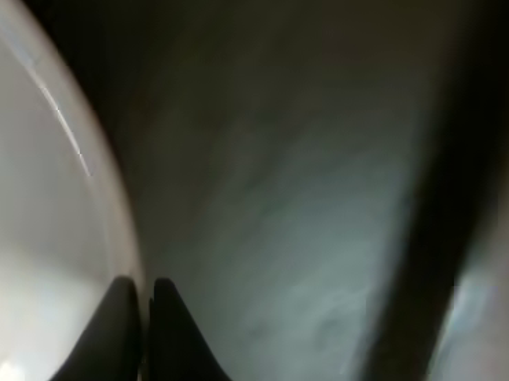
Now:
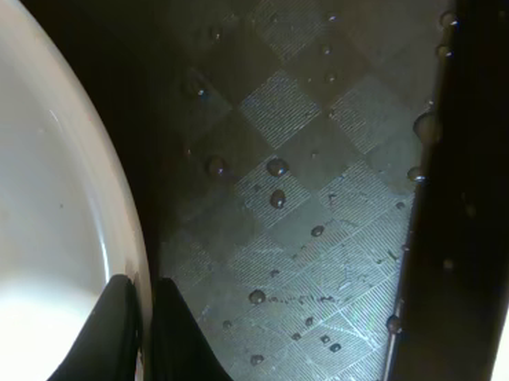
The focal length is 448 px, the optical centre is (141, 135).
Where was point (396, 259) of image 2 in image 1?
[429, 95]
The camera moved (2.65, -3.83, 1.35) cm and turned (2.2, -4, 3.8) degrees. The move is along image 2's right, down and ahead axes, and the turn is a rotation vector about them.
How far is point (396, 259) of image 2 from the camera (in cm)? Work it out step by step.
Match in image 1: (429, 95)
Lens distortion: small
With the camera's turn undone = (429, 95) rotated by (-2.2, 4, -3.8) degrees = (471, 90)
Disparity in y = 90 − 259 = -169 px
Pixels from centre = 90 − 135 = -45 px
Depth = (focal length × move down − pixels from centre × move ahead) / disparity = (448 × (-3.83) − (-45) × 1.35) / (-169) = (-1715.84 − (-60.75)) / (-169) = -1655.09 / (-169) = 9.8 cm
